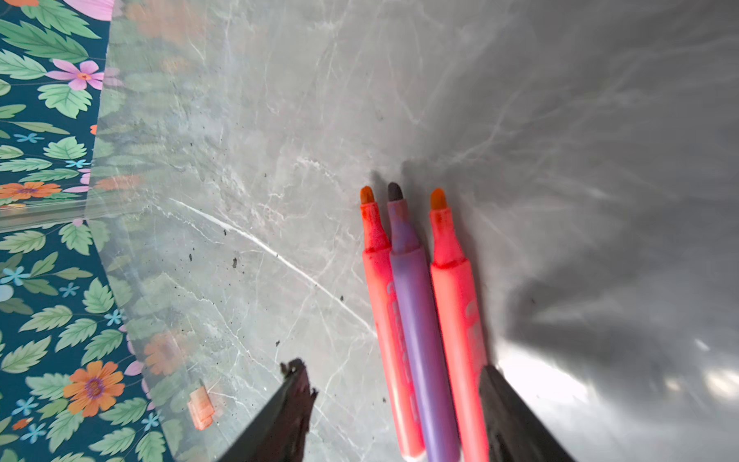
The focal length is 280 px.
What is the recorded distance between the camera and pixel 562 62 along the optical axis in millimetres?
75

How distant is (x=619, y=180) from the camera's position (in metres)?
0.073

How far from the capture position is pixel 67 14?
0.290m

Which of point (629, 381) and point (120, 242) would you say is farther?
point (120, 242)

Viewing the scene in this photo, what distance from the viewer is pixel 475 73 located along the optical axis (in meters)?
0.091

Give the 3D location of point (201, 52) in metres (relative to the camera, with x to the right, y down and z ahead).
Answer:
(-0.118, -0.118, 0.200)

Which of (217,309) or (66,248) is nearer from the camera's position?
(217,309)

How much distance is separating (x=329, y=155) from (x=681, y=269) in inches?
5.35

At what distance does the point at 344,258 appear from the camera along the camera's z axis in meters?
0.152

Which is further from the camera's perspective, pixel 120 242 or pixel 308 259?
pixel 120 242

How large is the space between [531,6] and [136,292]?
25.63 inches

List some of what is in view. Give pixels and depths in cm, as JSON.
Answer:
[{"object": "table", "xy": [577, 198], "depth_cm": 8.0}]

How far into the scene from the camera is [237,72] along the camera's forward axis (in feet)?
0.583

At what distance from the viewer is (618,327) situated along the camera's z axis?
0.081 metres

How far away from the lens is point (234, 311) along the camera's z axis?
10.36 inches

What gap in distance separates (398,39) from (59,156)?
64.5 cm

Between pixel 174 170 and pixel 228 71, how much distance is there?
142 mm

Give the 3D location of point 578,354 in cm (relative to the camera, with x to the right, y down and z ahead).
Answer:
(7.1, 3.9, 9.0)
